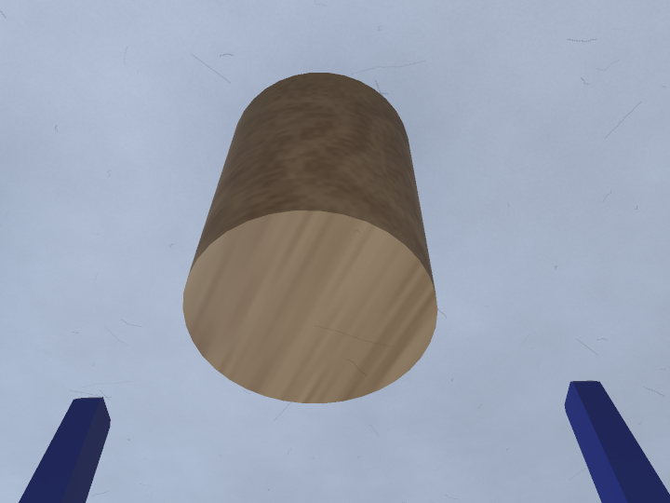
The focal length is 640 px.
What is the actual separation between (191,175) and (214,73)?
0.040 metres

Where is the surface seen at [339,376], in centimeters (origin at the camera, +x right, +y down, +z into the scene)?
(0.1, 3.3, 17.1)

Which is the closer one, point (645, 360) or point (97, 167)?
point (97, 167)

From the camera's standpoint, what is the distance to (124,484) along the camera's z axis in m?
0.343

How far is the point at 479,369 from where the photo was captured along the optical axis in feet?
0.947

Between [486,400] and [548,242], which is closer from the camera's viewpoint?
[548,242]

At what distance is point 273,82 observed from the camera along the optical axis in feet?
0.697

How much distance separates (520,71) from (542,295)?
0.097 metres

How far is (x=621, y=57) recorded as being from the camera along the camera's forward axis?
0.675 ft

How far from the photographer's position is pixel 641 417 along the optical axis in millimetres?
306

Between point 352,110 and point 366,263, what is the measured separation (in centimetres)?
6.0

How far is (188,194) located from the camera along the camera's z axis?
0.780ft

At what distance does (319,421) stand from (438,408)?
0.057m

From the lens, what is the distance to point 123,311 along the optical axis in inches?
10.69

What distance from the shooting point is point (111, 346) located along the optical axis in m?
0.283

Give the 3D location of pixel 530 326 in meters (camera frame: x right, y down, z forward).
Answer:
(0.083, 0.032, 0.273)

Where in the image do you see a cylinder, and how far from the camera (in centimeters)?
(314, 248), 14.7 centimeters

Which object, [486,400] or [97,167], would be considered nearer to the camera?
[97,167]
